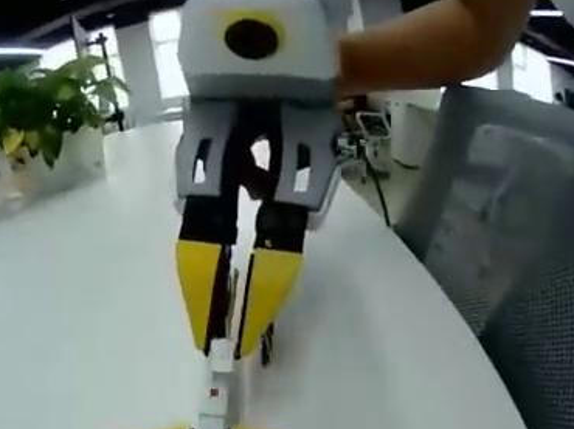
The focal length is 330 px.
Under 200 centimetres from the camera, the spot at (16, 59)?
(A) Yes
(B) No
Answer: B
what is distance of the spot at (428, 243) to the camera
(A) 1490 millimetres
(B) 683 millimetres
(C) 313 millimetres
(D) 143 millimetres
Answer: C
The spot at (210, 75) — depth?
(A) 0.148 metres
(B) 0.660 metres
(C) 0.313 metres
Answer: A
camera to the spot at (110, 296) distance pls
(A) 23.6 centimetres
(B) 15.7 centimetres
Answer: A
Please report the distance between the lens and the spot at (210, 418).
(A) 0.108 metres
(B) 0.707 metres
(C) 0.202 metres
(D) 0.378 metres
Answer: A
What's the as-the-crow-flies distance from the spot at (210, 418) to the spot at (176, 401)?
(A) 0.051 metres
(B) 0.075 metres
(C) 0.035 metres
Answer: A
